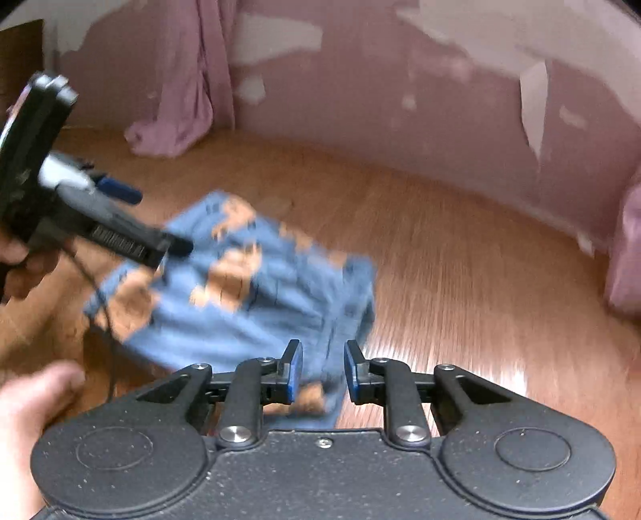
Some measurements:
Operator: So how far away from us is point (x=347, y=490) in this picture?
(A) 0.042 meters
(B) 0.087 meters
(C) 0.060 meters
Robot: A
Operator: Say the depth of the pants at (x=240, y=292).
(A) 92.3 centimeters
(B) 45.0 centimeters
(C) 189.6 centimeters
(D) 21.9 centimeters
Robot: D
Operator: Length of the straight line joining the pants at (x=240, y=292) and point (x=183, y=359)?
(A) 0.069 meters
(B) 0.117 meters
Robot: A
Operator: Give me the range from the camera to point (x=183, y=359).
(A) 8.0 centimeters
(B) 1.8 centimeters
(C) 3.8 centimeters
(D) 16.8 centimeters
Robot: D
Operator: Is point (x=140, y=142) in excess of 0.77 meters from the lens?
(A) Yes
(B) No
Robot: B
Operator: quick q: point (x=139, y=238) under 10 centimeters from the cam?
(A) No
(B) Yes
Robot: A
